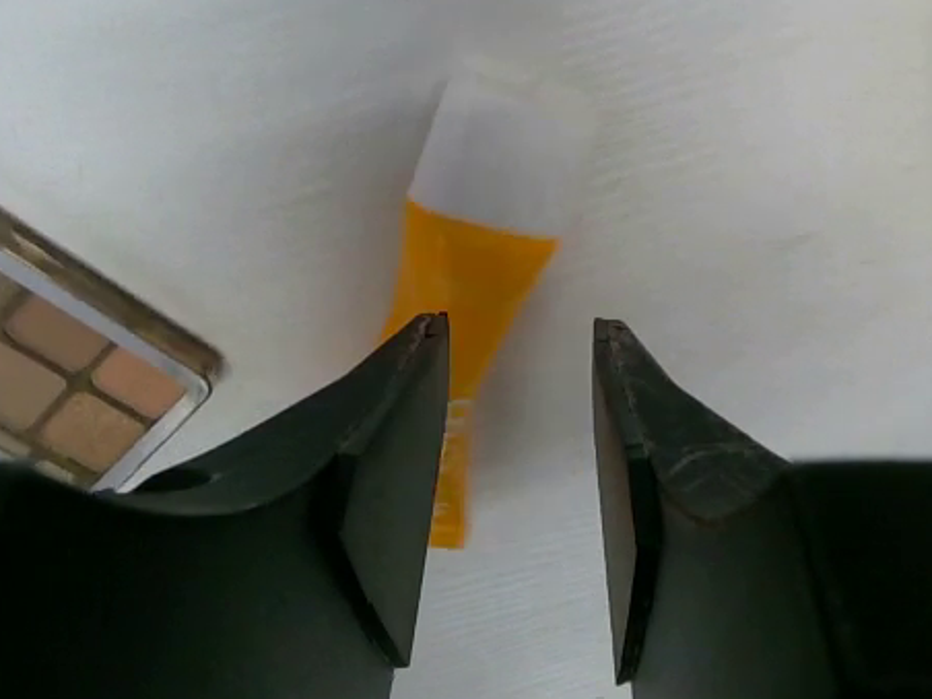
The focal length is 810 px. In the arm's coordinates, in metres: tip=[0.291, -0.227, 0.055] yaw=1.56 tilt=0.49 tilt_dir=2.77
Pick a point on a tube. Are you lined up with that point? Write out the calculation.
Tube: at (464, 297)
Going straight down, the gripper lands at: (495, 252)
Offset right in the image ≈ -0.007 m
Offset up in the image ≈ -0.011 m
Image right, in the arm's axes = (cos(yaw), sin(yaw)) = (cos(1.56), sin(1.56)) = (0.011, 1.000)
Image up, in the arm's axes = (-sin(yaw), cos(yaw)) = (-1.000, 0.011)
Move = offset right × image right + offset up × image up = -0.007 × (0.011, 1.000) + (-0.011) × (-1.000, 0.011) = (0.011, -0.007) m
Target = tip + move = (0.291, -0.227) + (0.011, -0.007) = (0.302, -0.234) m
Distance to move = √(0.011² + (-0.007)²) = 0.013 m
Lined up (within 0.02 m)? 0.013 < 0.02, so yes
